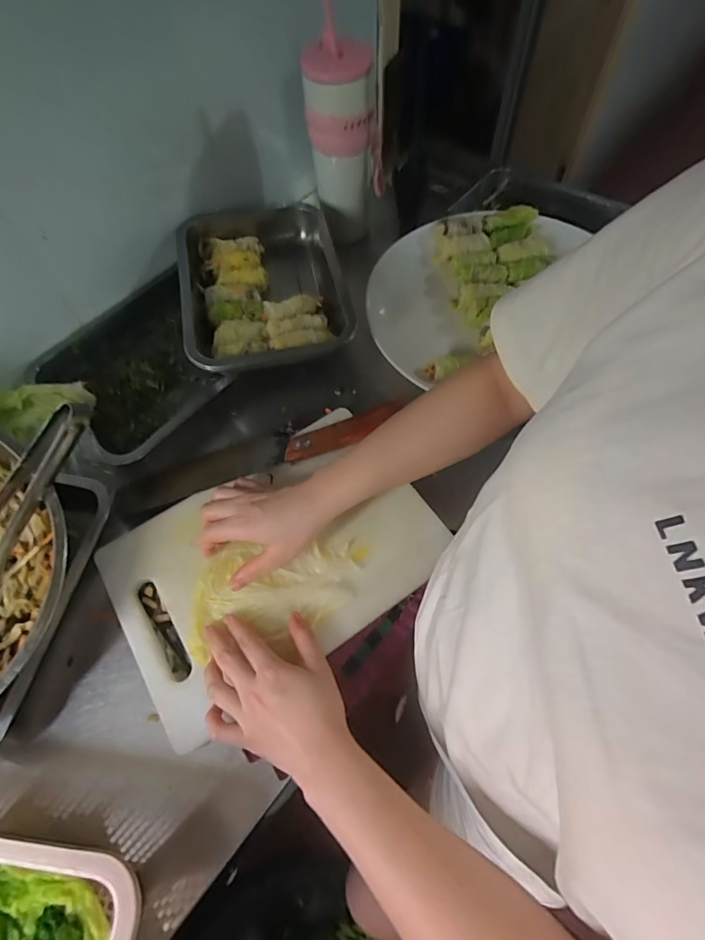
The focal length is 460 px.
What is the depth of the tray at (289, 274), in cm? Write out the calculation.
Endpoints: (179, 299), (351, 300)
Actual size ~ 21.3 cm
Size in the image = sqrt((351 - 179)**2 + (300 - 299)**2) = 172 px
Depth = focal length * actual size / size in the image = 460 * 21.3 / 172 = 57.0 cm
